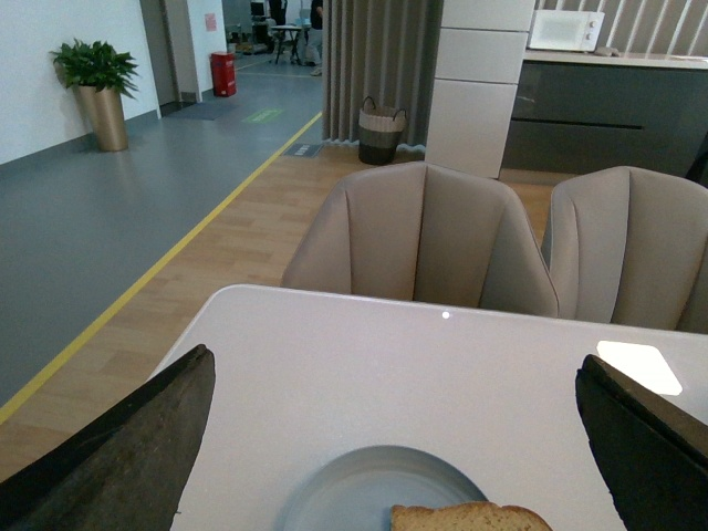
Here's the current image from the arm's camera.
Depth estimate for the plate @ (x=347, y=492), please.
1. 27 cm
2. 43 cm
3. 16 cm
2
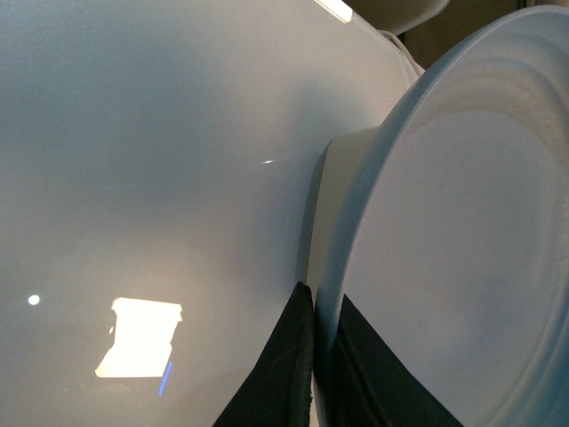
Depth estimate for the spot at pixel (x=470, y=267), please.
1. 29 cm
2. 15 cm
2
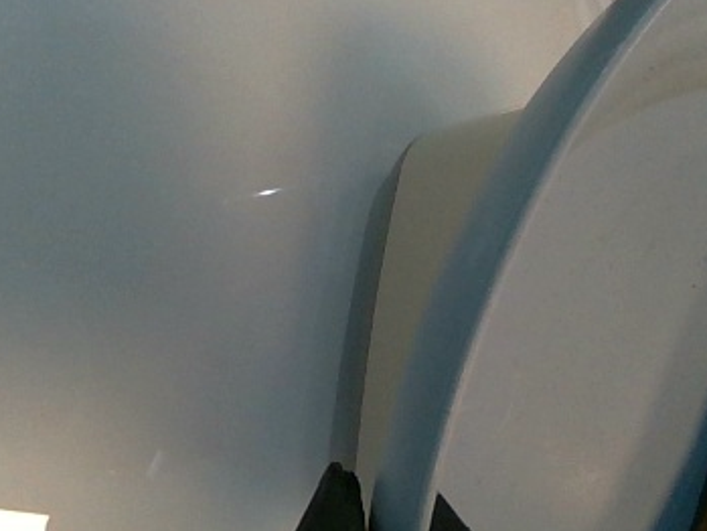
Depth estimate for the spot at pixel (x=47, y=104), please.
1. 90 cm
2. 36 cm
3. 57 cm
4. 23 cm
2
